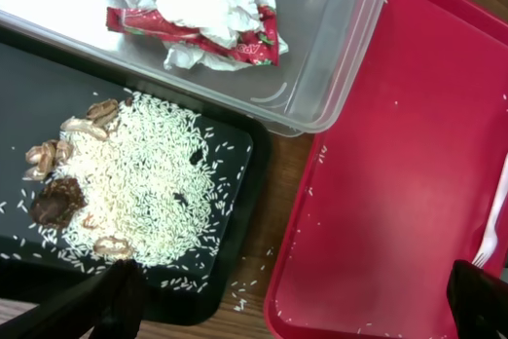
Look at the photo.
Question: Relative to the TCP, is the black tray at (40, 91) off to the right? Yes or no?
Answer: No.

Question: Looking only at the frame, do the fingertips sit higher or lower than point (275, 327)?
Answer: Higher.

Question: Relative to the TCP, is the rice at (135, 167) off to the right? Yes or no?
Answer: No.

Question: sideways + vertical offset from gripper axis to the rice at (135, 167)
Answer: Left by 14.2 cm; down by 5.1 cm.

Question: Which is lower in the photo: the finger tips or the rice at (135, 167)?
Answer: The finger tips.

